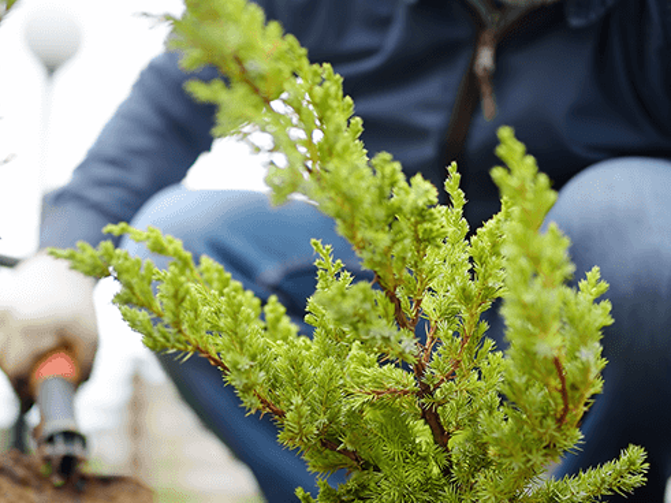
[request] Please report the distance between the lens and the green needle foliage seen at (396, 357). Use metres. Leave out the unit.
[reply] 0.72
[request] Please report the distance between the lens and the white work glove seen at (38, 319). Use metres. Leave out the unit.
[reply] 0.92
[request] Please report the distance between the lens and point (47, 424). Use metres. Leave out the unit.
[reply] 0.95
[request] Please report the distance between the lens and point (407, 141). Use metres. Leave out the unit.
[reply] 1.09
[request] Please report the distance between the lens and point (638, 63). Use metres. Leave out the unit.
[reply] 1.04
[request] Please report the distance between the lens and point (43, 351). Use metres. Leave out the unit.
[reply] 0.94
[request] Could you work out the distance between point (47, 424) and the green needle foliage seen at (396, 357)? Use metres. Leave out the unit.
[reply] 0.38
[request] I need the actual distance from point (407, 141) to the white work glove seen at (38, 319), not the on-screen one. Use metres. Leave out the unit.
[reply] 0.42
